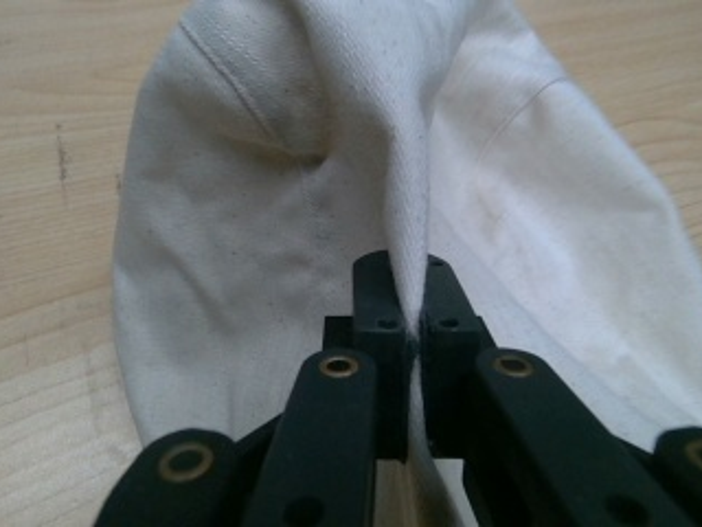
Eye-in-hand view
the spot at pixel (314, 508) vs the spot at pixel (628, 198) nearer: the spot at pixel (314, 508)
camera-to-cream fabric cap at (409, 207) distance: 0.095 m
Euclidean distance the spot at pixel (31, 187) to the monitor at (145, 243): not in view
